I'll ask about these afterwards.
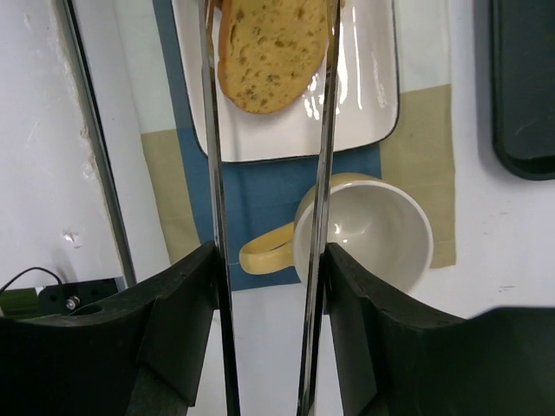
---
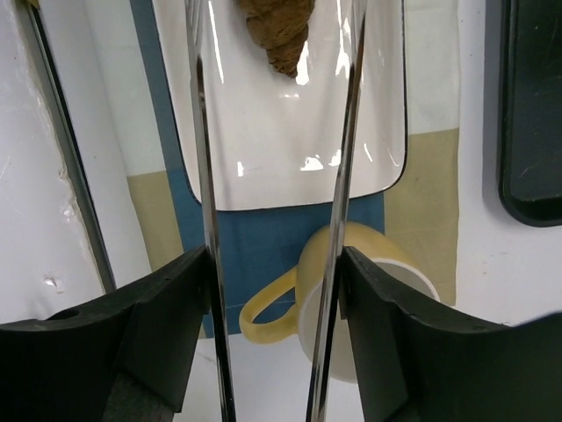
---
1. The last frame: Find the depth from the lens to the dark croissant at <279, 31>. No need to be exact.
8 inches.
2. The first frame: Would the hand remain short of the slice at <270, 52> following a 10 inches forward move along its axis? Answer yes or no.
No.
